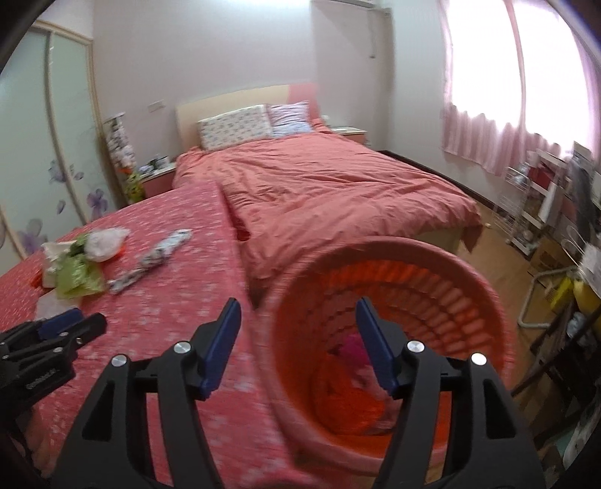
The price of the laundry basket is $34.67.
How far do you reckon the surface at column 350, row 354 is from the point located at column 349, row 406? Give it in cm.

10.3 cm.

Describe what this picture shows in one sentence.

A bedroom is seen from behind black gripper fingers, with a bed in reddish-pink bedding, a large orange basket, a table with a red patterned cloth holding some plastic bags, and a bright curtained window.

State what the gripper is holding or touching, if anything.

The gripper does not appear to be holding anything.

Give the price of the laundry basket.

The laundry basket costs $34.67.

